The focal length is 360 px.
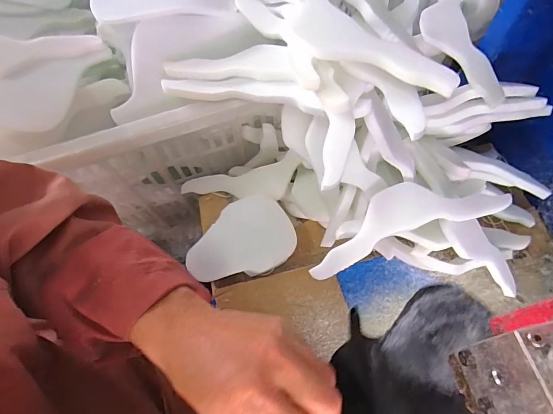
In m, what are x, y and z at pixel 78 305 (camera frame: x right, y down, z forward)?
(-0.153, 0.076, 0.278)

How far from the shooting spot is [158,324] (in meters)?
0.258

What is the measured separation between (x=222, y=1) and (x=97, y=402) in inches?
18.97

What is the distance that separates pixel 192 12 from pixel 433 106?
0.315 meters

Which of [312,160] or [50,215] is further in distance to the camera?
[312,160]

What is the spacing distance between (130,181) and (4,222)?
0.937ft

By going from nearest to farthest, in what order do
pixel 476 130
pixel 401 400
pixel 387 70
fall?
pixel 401 400
pixel 387 70
pixel 476 130

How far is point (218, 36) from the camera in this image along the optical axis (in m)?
0.473

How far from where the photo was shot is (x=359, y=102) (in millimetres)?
373

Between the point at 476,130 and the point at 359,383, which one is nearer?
the point at 359,383

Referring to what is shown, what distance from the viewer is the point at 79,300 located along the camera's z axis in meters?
0.277

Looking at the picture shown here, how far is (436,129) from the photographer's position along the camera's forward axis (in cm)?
45.3

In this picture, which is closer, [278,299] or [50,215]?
[50,215]

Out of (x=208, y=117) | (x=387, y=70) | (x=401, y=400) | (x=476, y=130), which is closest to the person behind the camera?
(x=401, y=400)

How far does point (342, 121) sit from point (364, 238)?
143 millimetres

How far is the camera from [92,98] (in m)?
0.461

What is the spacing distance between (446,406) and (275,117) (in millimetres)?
406

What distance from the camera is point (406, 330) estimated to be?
0.287 metres

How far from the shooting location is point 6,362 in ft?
0.804

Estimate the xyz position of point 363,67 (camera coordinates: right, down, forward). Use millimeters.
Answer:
(80, -130, 334)

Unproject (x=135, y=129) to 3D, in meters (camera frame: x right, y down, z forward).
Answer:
(-0.169, -0.092, 0.432)

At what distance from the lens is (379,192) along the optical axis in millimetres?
428

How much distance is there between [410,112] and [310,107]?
11.6 cm
